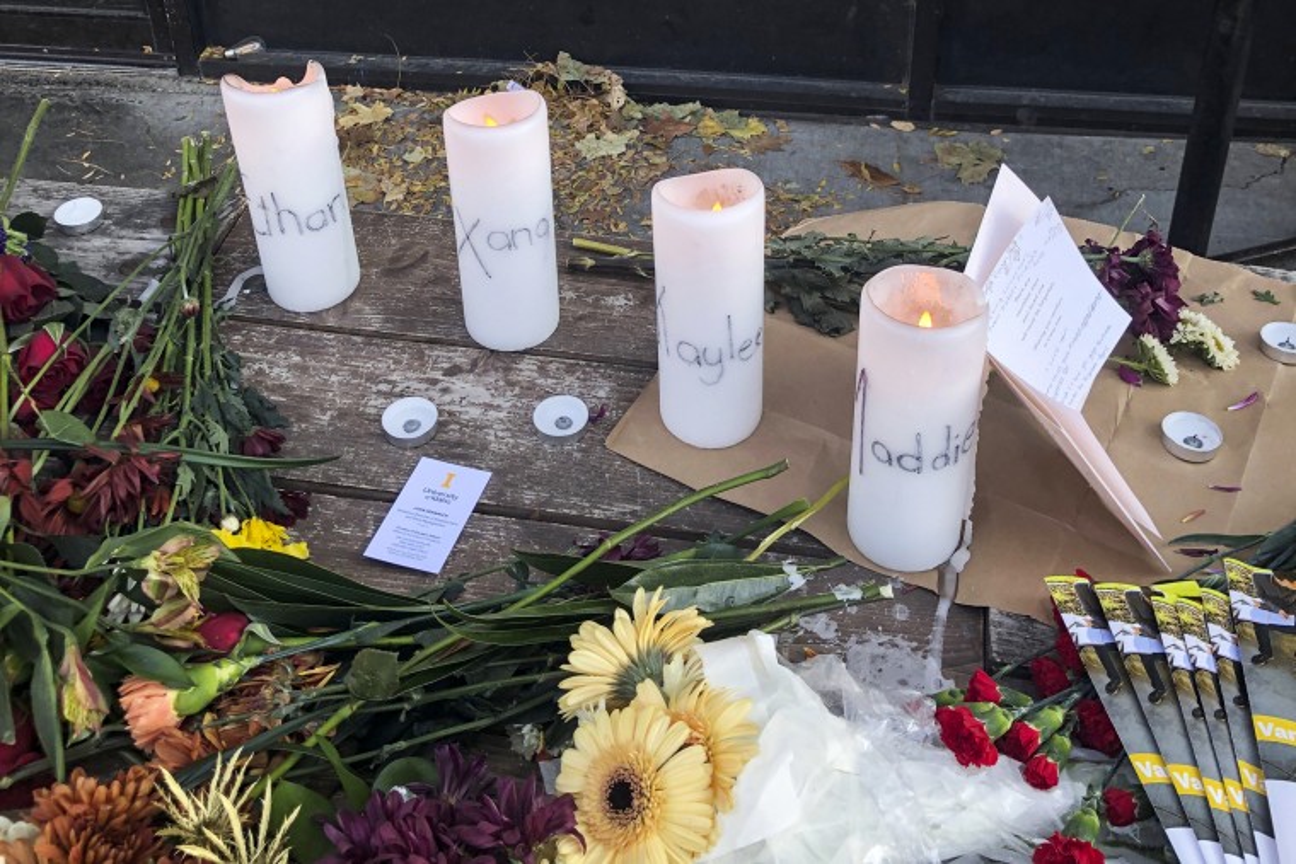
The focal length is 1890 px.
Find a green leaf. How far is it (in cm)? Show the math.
Pixel: (710, 583)
Opposite edges: (611, 592), (790, 580)
Apparent size = sqrt((790 - 611)**2 + (592 - 580)**2) = 179 px
Real size ~ 10.5 cm
Depth = focal length * real size / apparent size = 1890 * 10.5 / 179 = 110.9 cm
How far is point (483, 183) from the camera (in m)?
1.34
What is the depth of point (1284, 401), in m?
1.32
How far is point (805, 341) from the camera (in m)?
1.39
